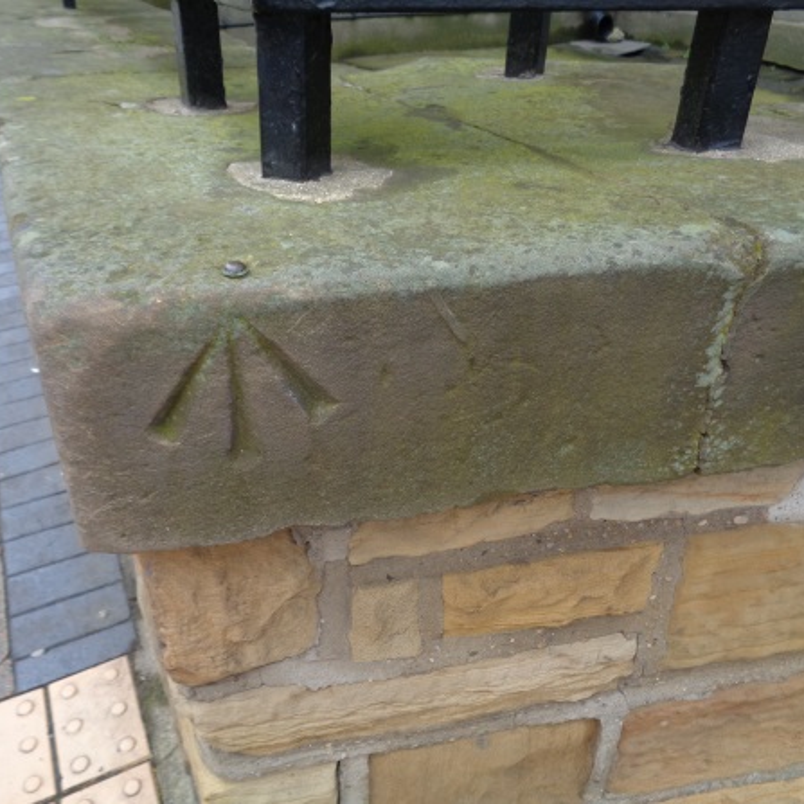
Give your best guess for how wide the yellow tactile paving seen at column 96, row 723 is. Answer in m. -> 0.13m
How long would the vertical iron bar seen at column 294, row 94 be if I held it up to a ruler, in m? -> 0.17m
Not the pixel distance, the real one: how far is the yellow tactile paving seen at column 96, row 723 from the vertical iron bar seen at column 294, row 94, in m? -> 0.94m
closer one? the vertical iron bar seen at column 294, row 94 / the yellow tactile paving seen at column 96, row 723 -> the vertical iron bar
